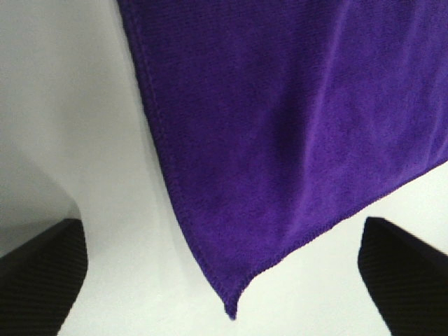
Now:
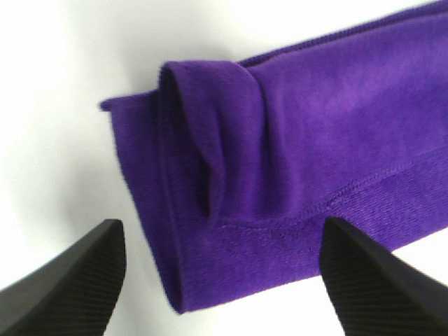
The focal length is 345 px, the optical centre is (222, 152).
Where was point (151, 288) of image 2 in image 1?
out of view
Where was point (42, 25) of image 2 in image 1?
out of view
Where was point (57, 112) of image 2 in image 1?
out of view
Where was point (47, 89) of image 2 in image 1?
out of view
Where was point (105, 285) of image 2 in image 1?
on the gripper
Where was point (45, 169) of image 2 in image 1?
out of view
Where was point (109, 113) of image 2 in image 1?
out of view
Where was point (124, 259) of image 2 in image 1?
on the gripper
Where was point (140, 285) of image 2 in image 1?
out of view
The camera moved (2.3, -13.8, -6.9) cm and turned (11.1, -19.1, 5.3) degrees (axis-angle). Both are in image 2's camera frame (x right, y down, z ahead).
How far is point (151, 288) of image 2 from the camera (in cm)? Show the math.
In image 1: out of view, so can't triangulate
Depth by eye ≈ 18.6 cm
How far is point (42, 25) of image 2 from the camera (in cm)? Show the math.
In image 1: out of view, so can't triangulate
Depth by eye ≈ 16.8 cm
